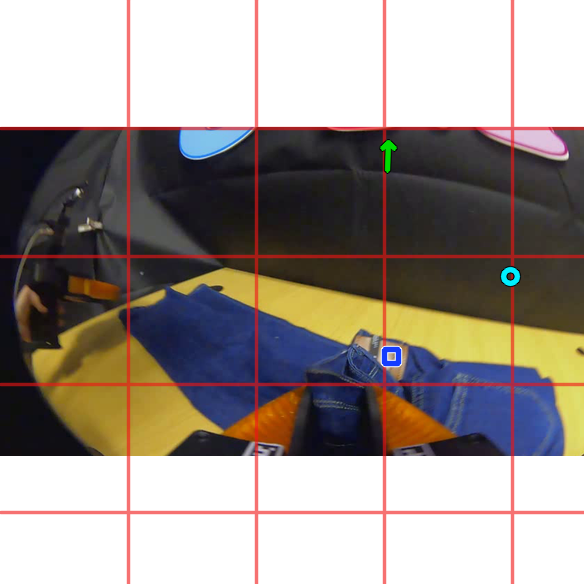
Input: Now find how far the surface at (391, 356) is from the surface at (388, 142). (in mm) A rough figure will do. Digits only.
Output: 337
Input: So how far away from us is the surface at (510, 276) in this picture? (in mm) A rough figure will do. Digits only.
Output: 234
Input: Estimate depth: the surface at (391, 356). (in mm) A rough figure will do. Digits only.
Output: 223
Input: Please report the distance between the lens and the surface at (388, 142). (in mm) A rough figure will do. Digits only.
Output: 236
